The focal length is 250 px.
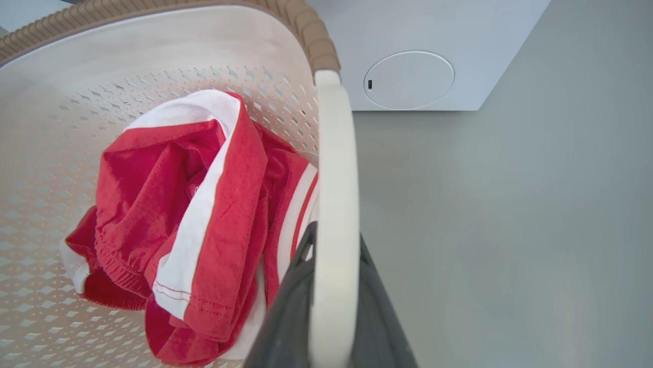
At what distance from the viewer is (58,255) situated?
0.739 feet

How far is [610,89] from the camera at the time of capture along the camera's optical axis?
28.9cm

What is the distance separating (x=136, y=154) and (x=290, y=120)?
5.22 inches

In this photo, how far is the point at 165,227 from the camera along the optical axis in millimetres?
194

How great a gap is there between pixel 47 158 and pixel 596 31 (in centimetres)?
63.7

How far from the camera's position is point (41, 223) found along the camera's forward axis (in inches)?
8.67

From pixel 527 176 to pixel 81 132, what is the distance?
0.473m

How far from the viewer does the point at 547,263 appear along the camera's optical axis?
0.274 meters

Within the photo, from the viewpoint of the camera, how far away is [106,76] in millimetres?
196

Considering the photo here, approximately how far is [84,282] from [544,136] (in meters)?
0.509

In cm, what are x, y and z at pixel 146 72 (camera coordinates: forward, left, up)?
(19.7, 14.3, 10.4)

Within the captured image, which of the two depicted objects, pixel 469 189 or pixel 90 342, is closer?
pixel 90 342

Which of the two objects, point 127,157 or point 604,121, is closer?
point 127,157

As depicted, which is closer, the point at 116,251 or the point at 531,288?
the point at 116,251

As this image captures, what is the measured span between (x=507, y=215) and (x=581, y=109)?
0.159 meters

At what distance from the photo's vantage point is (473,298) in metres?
0.283

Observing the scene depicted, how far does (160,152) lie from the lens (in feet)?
0.675

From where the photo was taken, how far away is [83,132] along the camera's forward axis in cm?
22.4

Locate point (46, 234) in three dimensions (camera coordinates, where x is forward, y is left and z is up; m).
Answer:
(0.223, 0.260, -0.029)

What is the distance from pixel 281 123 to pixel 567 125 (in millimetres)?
342

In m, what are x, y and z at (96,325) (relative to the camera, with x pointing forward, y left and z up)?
(0.221, 0.210, -0.111)
